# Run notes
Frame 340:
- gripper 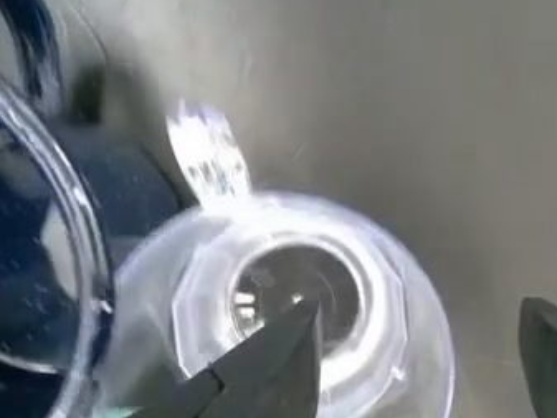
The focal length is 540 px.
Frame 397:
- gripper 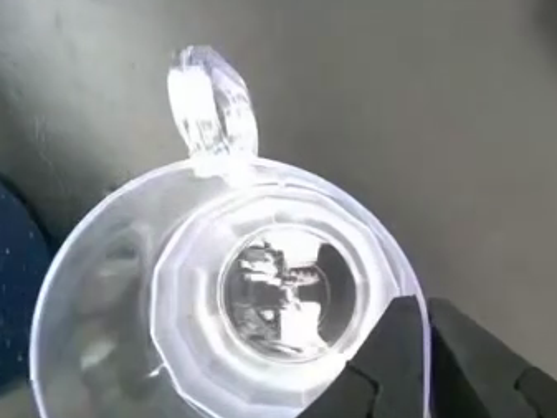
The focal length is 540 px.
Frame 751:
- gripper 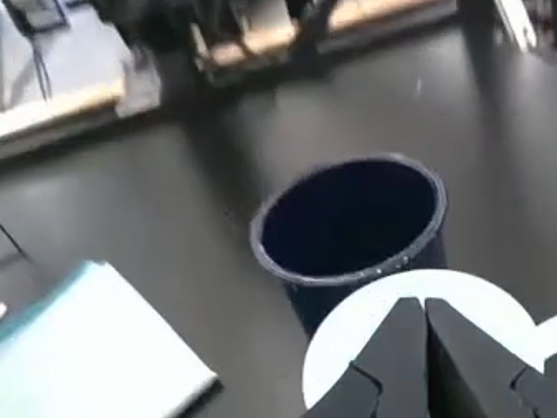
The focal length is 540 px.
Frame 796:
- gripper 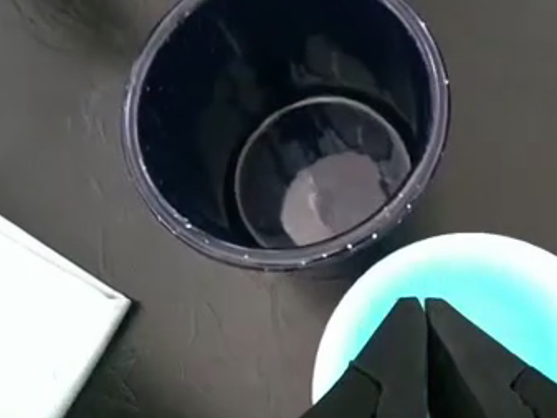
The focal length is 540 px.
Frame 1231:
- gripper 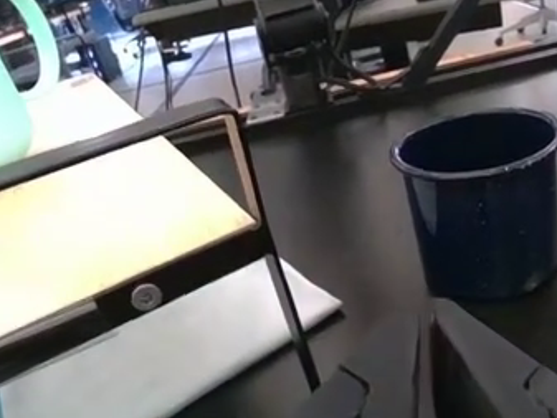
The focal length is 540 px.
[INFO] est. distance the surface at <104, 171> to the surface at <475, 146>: 8.9 inches.
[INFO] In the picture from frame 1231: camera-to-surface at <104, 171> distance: 8.2 inches.
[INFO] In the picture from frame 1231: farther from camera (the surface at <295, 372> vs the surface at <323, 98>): The surface at <323, 98>.
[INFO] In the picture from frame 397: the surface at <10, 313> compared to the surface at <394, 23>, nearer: The surface at <10, 313>.
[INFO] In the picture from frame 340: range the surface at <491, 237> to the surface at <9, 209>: 6.7 inches.
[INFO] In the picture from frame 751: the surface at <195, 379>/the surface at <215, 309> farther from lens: The surface at <215, 309>.
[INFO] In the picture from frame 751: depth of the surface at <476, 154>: 16.2 inches.
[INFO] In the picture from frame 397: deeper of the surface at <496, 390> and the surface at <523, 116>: The surface at <523, 116>.
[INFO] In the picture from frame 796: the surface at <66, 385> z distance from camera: 9.8 inches.
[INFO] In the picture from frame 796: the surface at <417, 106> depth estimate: 7.4 inches.
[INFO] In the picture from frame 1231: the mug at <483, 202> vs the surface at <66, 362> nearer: The mug at <483, 202>.
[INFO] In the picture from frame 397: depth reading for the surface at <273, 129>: 7.6 inches.
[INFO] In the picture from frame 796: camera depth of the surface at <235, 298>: 9.7 inches.
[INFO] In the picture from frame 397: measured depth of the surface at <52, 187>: 7.7 inches.
